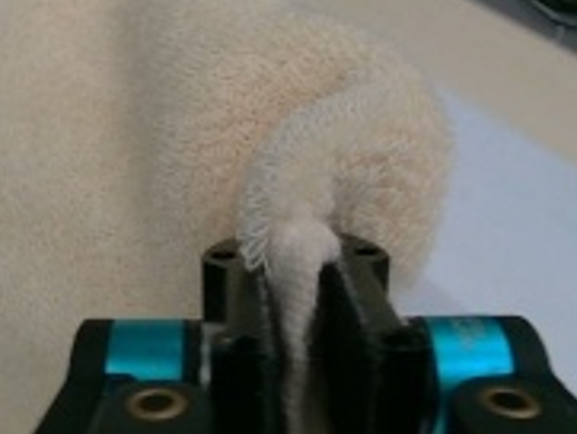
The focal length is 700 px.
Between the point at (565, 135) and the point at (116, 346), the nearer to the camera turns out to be the point at (116, 346).
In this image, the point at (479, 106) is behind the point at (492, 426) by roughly 0.23 m.
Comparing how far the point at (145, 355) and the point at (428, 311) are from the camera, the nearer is the point at (145, 355).
